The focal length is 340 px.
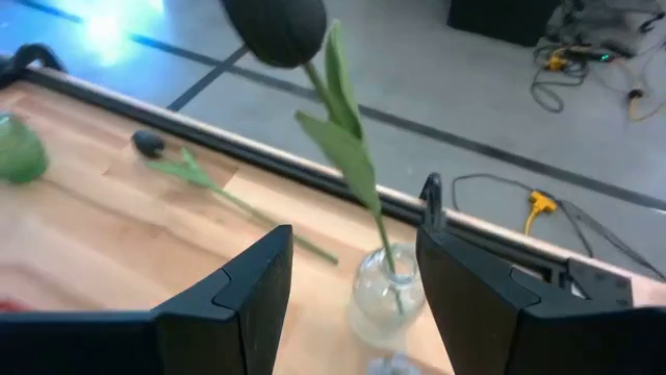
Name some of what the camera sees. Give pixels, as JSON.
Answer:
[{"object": "dark tulip", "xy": [276, 26]}, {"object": "clear vase", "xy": [390, 286]}]

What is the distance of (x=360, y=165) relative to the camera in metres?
0.165

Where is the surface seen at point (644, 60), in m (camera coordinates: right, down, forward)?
(1.951, -0.765, 2.084)

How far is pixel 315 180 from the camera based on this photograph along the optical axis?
0.429 metres

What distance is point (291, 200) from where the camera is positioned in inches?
16.92

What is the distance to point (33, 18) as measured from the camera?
2357mm

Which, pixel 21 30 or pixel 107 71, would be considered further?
pixel 21 30

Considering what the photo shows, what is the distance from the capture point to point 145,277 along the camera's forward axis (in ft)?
1.203

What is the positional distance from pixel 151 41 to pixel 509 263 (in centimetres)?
249.7

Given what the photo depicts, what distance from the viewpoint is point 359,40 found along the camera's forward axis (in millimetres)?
2208

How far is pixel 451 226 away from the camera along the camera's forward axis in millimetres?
390

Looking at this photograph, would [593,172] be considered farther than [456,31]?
No

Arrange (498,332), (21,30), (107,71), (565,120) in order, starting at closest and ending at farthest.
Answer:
(498,332) → (565,120) → (107,71) → (21,30)

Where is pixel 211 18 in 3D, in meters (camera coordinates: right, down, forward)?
(-0.838, -1.165, 2.361)

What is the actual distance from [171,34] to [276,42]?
2.527 metres

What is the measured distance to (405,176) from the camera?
1.541 metres

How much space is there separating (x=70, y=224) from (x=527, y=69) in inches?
92.04

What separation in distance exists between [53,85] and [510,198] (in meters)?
1.557
